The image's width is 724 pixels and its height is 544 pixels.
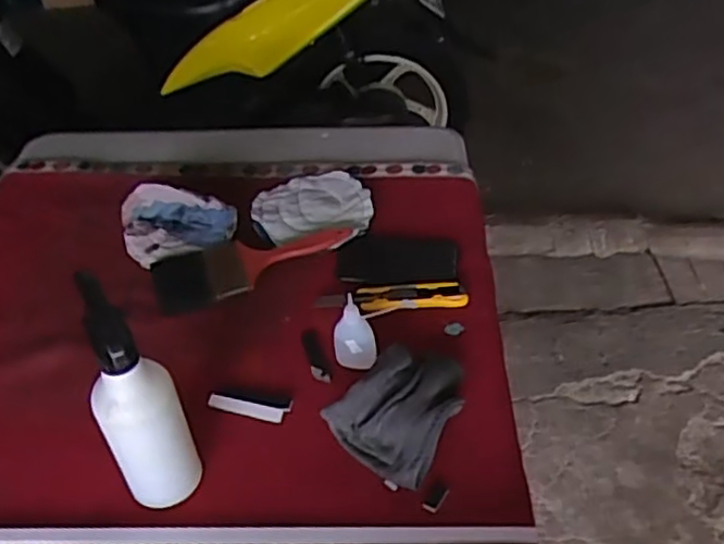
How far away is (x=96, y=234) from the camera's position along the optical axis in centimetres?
94.3

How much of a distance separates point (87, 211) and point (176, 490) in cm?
55.3

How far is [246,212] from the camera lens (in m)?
0.994

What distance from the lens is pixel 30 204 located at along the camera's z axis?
3.388 feet

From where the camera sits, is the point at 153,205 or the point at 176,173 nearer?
the point at 153,205

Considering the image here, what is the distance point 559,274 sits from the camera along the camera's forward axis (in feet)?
6.335

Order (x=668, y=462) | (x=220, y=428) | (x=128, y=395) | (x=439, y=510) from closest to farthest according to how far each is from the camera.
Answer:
(x=128, y=395)
(x=439, y=510)
(x=220, y=428)
(x=668, y=462)

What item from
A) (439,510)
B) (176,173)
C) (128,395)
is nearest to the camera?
(128,395)

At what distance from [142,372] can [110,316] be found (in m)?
0.062

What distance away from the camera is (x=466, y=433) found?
0.692 m

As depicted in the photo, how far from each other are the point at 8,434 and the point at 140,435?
0.702 ft

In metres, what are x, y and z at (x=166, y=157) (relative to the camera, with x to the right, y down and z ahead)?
(-0.316, -0.186, 1.128)

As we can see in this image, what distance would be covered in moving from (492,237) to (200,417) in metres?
1.407

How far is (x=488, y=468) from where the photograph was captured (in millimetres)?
668

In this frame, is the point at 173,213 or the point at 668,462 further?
the point at 668,462

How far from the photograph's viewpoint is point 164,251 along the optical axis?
91.3 centimetres

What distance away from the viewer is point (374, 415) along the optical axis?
0.695 metres

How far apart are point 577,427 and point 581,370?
0.564 ft

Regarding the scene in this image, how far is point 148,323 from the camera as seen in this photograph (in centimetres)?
81.5

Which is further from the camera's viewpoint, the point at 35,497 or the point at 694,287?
the point at 694,287

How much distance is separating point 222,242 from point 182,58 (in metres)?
1.130

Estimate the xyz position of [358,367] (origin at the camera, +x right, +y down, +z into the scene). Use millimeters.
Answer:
(-4, 104, 763)

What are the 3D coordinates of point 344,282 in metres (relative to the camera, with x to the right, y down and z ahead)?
(-0.022, 0.013, 0.861)
